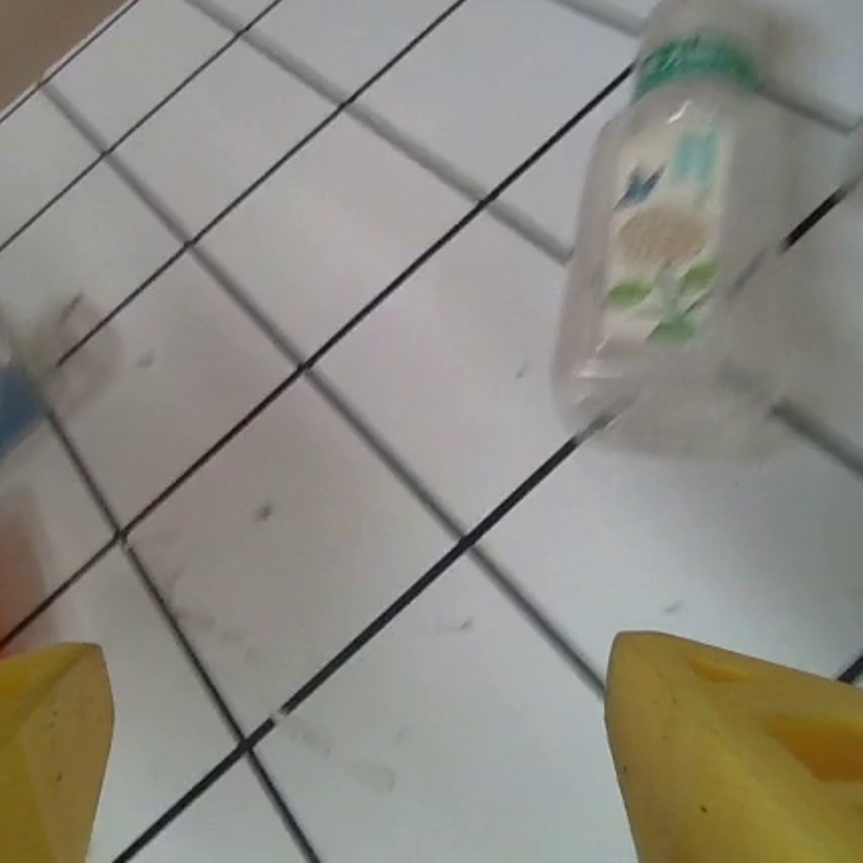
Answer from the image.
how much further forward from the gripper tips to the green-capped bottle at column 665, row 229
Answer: 152 millimeters
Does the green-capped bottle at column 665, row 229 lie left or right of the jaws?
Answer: right
